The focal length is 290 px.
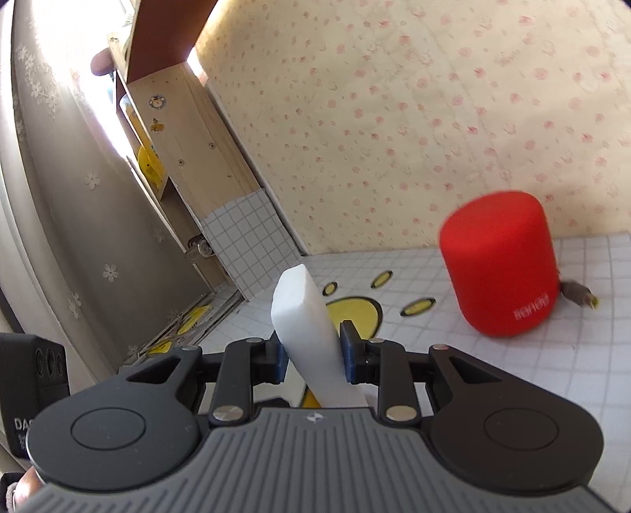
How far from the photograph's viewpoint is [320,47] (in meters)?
0.260

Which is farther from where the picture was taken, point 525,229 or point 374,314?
point 374,314

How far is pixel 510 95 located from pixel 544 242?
12.8 centimetres

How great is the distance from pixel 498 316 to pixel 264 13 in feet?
1.335

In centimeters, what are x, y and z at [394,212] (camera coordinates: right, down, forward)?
(9.6, -5.6, 35.5)

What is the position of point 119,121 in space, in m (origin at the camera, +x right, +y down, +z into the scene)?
(-0.467, -0.321, 0.528)

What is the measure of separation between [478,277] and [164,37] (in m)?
0.500

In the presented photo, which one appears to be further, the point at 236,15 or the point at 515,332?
the point at 236,15

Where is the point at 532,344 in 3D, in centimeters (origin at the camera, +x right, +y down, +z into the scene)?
(14.0, 5.6, 14.8)

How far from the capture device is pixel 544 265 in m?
0.138

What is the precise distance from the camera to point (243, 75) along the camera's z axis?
0.367 meters

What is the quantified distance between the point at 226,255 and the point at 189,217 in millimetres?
230

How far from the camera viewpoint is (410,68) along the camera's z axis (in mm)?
220

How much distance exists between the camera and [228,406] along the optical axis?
0.060m

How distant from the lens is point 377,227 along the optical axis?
391 millimetres

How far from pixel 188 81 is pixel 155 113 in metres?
0.093

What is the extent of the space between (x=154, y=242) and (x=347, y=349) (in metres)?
0.609

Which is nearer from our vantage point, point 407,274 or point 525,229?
point 525,229

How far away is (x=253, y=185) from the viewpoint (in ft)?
1.667

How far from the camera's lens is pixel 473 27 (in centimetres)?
15.5

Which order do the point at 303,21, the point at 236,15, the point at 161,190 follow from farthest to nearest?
the point at 161,190 → the point at 236,15 → the point at 303,21

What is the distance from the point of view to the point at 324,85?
11.47 inches

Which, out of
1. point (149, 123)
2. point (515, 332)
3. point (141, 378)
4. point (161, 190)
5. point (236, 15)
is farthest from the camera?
point (161, 190)
